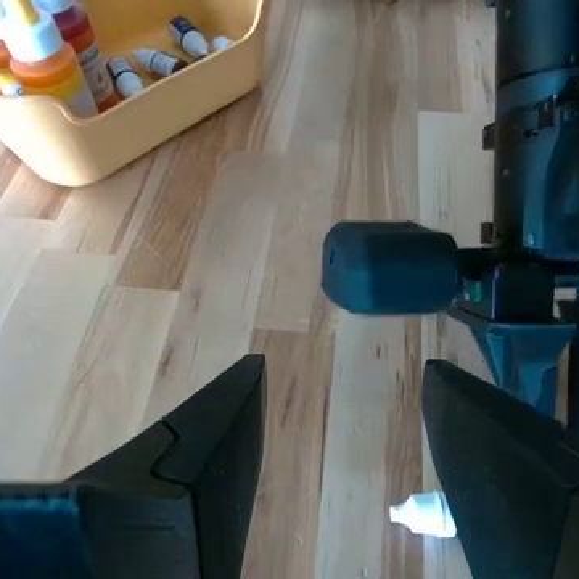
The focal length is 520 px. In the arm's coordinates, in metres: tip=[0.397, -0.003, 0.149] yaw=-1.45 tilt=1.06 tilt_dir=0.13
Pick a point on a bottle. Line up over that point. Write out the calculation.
Bottle: pixel (44, 63)
Spot straight below the gripper: (337, 557)
Error right in the image: about -0.151 m
Error up in the image: about 0.215 m
Image right, in the arm's axes = (cos(yaw), sin(yaw)) = (cos(-1.45), sin(-1.45)) = (0.121, -0.993)
Image up, in the arm's axes = (-sin(yaw), cos(yaw)) = (0.993, 0.121)
Move = error right * image right + error up * image up = -0.151 * (0.121, -0.993) + 0.215 * (0.993, 0.121) = (0.195, 0.176) m
Goal = tip + move = (0.397, -0.003) + (0.195, 0.176) = (0.592, 0.173) m
Length of the move = sqrt(0.195^2 + 0.176^2) = 0.263 m
Lined up already (within 0.02 m)? 0.263 >= 0.02, so no
